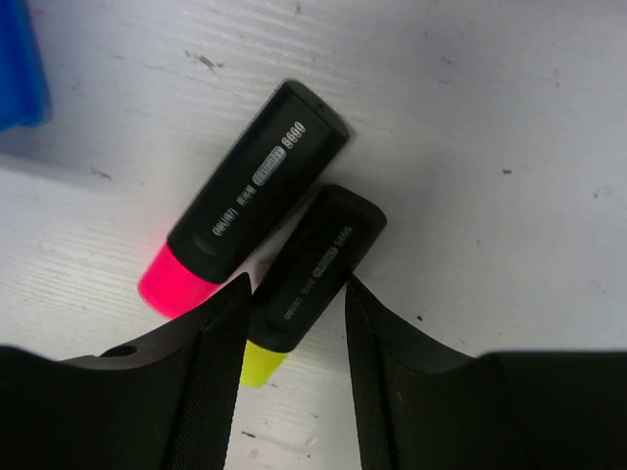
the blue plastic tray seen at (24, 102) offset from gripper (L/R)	3.3in left
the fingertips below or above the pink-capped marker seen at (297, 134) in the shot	below
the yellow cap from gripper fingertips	1.4in
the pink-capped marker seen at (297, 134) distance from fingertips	2.5in
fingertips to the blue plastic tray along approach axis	1.0in
